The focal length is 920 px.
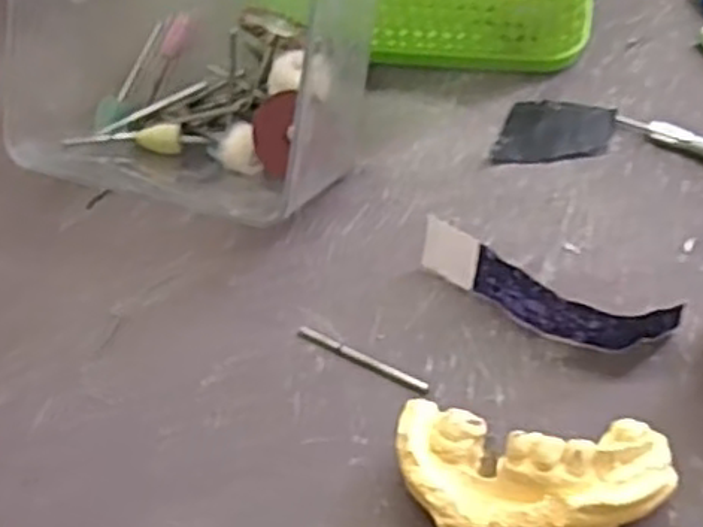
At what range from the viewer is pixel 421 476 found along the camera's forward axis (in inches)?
8.95

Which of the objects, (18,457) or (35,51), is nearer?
(18,457)

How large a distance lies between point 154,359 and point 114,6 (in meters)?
0.118

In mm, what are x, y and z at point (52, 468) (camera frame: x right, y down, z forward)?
(-80, 56, 264)

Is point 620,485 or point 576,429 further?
point 576,429

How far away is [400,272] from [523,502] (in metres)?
0.096

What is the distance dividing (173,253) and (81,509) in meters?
0.088

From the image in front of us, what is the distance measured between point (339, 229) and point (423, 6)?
8.8 cm

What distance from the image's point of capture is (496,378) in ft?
0.860

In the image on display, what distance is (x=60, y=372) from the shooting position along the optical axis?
28.3cm

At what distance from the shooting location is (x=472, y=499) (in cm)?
22.2

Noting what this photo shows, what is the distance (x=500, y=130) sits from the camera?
0.323 m

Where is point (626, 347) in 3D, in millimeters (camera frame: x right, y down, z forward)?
(80, 25, 263)

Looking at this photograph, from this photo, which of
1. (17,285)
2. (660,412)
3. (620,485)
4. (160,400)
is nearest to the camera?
(620,485)

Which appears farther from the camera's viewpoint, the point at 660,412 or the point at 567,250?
the point at 567,250

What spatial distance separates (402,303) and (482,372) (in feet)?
0.115

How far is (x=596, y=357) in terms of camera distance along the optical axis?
0.862 feet

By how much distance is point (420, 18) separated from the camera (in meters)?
0.332

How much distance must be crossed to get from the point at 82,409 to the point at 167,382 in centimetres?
2.4

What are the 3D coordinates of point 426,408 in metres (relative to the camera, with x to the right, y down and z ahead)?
(0.020, 0.038, 0.239)

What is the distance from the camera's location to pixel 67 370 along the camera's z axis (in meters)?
0.283

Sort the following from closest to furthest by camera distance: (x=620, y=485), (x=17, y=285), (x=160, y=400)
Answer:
(x=620, y=485) < (x=160, y=400) < (x=17, y=285)

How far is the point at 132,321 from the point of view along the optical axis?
292 mm
